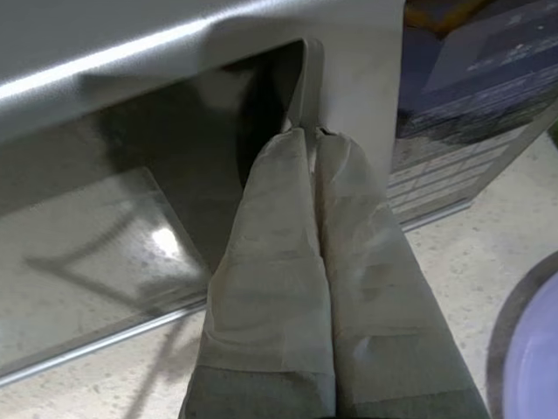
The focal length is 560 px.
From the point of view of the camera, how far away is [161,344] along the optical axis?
1.111ft

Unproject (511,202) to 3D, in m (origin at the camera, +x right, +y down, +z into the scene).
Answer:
(0.146, -0.005, 0.360)

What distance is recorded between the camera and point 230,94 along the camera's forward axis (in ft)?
0.35

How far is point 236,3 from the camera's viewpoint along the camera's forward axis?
0.09 metres

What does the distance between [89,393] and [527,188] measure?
0.980 feet

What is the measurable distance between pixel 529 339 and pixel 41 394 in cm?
28.9

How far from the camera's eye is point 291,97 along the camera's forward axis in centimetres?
11.5

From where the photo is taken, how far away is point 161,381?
333 millimetres

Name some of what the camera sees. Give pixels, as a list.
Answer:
- button panel (479, 81)

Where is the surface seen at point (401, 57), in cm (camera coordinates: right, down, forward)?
(2.5, -3.2, 11.7)

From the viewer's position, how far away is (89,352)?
333 mm

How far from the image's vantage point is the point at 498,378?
334 millimetres

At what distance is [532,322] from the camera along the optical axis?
1.101 ft
